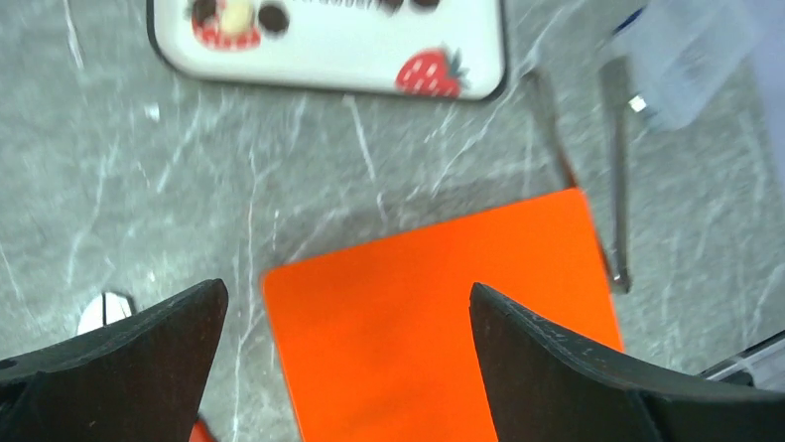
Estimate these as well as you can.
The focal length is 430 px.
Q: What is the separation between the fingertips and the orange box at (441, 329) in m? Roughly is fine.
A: 0.23 meters
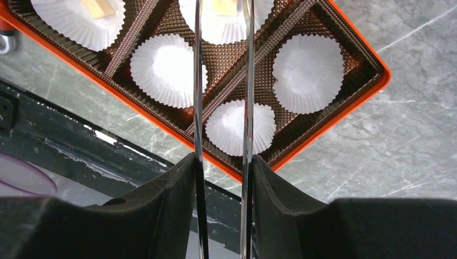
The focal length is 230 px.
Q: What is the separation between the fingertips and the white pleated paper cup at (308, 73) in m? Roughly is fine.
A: 0.17 meters
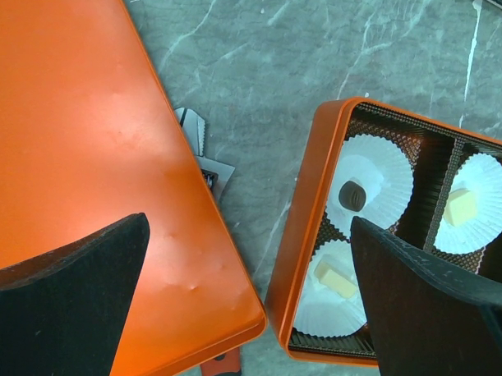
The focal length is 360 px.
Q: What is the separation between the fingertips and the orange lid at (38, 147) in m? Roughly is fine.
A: 0.19 meters
